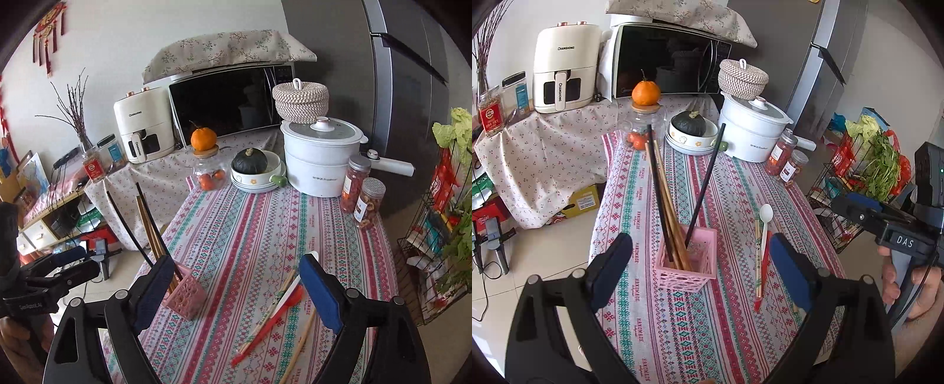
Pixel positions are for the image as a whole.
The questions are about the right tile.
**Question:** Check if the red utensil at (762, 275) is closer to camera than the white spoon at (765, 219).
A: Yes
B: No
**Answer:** A

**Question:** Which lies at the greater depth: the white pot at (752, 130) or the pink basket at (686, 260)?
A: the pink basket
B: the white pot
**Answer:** B

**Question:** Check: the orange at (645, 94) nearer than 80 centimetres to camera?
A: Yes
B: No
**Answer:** A

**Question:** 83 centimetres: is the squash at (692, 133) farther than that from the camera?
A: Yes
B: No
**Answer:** B

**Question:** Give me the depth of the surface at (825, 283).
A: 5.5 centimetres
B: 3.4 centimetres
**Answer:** A

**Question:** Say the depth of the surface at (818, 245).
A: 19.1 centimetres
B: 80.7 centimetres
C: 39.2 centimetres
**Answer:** C

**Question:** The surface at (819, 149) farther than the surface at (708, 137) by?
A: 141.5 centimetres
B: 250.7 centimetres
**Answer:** A

